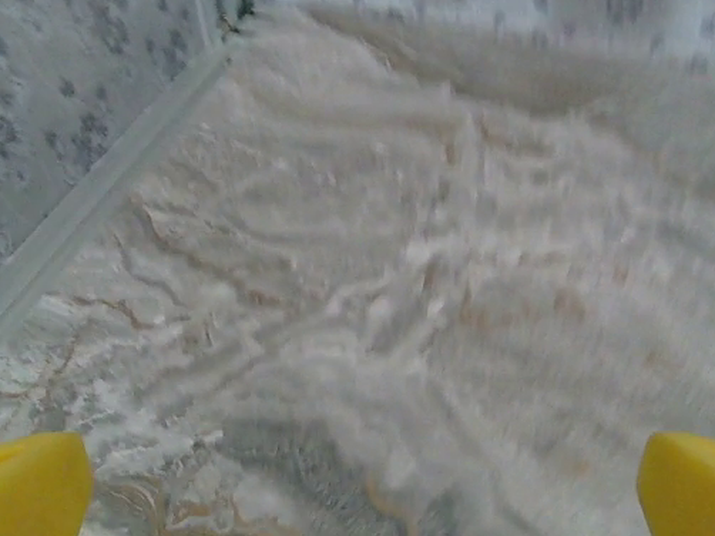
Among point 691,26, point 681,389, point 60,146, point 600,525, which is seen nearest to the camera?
point 600,525

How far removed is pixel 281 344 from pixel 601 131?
0.23 m

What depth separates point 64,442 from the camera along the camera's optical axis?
8.8 cm

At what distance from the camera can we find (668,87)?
365mm

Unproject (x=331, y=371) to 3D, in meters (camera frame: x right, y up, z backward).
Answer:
(-0.011, -0.043, -0.237)

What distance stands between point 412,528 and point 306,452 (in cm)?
4.7

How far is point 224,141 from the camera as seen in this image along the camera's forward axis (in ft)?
1.09

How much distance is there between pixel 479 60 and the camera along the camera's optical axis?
1.261 feet

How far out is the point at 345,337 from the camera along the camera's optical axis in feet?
0.81

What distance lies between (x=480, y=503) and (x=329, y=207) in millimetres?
161

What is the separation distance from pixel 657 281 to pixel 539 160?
0.10m

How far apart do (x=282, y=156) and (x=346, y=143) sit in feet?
0.13

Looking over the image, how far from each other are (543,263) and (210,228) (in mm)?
168

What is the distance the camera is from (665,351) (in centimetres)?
24.2

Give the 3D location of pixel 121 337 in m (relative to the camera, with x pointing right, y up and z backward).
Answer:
(-0.105, -0.031, -0.247)

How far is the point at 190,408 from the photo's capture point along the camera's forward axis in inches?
8.92

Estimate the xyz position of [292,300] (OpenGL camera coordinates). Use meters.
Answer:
(-0.030, -0.015, -0.259)

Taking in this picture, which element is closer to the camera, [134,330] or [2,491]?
[2,491]

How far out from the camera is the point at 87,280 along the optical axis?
0.27 metres

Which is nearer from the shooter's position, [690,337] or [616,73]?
[690,337]

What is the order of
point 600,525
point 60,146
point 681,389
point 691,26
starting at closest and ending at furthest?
1. point 600,525
2. point 681,389
3. point 60,146
4. point 691,26

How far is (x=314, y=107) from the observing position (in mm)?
351

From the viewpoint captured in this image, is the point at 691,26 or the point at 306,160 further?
the point at 691,26
